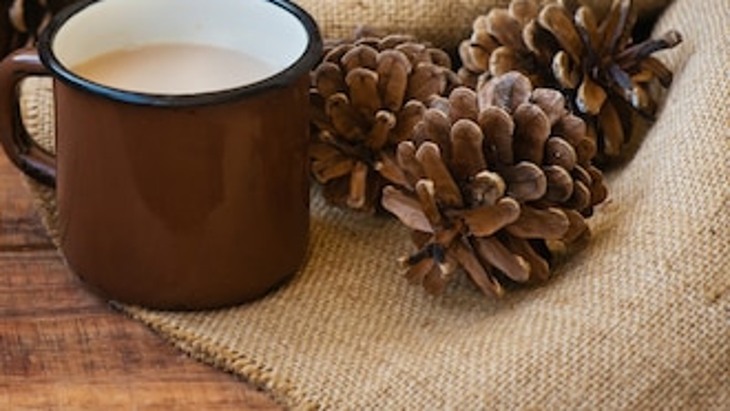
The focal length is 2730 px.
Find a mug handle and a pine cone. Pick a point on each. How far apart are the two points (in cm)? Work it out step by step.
Mug handle: at (14, 116), depth ≈ 83.2 cm
Pine cone: at (492, 186), depth ≈ 76.9 cm
Gap across the image ≈ 13.6 cm
Depth gap = 83.2 - 76.9 = 6.3 cm
Total distance = √(gap across the image² + depth gap²) = √(13.6² + 6.3²) = 15.0 cm
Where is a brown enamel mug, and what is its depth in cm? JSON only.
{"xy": [173, 140], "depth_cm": 76.7}
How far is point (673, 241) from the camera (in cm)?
76.2
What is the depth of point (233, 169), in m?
0.772
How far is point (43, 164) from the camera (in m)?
0.828
